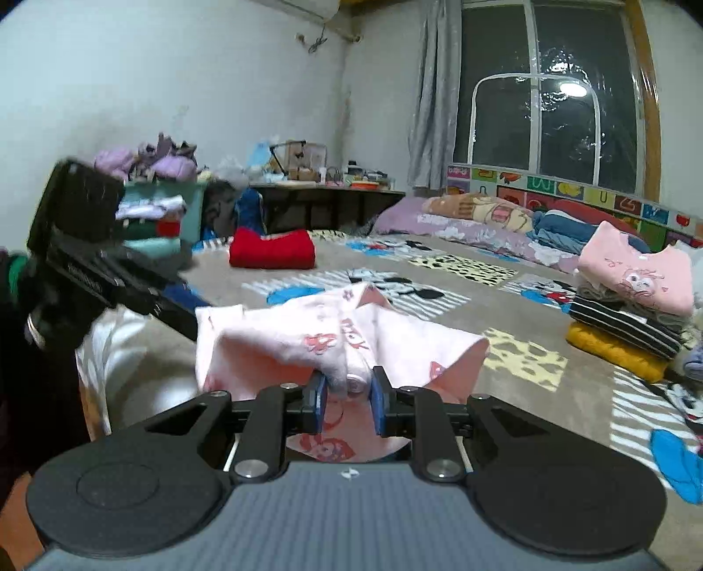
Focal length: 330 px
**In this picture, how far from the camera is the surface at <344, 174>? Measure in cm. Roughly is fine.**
219

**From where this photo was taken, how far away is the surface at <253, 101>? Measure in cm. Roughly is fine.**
178

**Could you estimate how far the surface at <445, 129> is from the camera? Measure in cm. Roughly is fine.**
171

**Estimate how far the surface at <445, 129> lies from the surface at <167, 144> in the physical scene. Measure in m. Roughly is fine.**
1.52

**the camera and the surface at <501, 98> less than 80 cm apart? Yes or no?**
No

